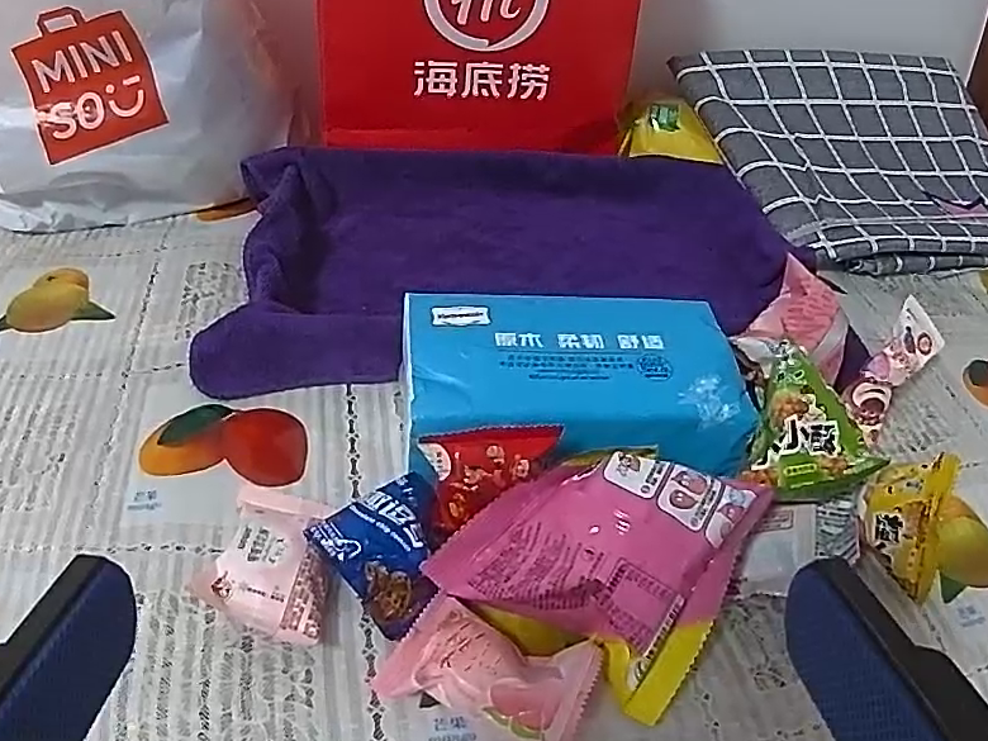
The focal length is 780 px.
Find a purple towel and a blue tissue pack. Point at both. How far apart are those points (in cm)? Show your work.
Purple towel: at (351, 231), depth ≈ 51.7 cm
Blue tissue pack: at (633, 373), depth ≈ 33.3 cm
Difference across the image ≈ 17.3 cm
Depth difference = 51.7 - 33.3 = 18.4 cm
Total distance = √(difference across the image² + depth difference²) = √(17.3² + 18.4²) = 25.3 cm
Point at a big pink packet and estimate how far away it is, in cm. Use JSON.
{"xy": [604, 550], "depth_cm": 26.4}
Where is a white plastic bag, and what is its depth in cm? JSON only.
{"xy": [84, 42], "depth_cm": 42.5}
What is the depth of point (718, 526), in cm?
27.2
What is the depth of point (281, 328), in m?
0.38
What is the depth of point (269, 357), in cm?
38.4
